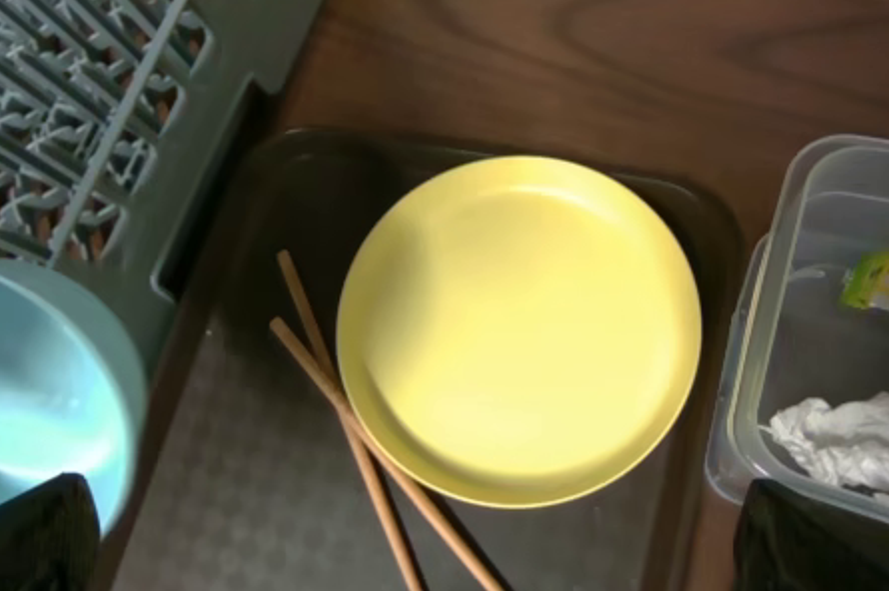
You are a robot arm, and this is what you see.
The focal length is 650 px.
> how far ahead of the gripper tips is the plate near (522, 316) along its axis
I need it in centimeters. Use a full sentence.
The along-axis distance from the fingertips to the plate near (522, 316) works out to 24.3 centimeters.
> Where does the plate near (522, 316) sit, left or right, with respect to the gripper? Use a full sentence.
With respect to the fingers, the plate near (522, 316) is located on the right.
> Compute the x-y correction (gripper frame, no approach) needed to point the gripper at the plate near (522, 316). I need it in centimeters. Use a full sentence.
Move the gripper 6.0 centimeters to the right and 8.4 centimeters down.
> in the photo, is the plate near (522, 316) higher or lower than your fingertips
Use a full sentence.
In the photo, the plate near (522, 316) appears higher than the fingertips.
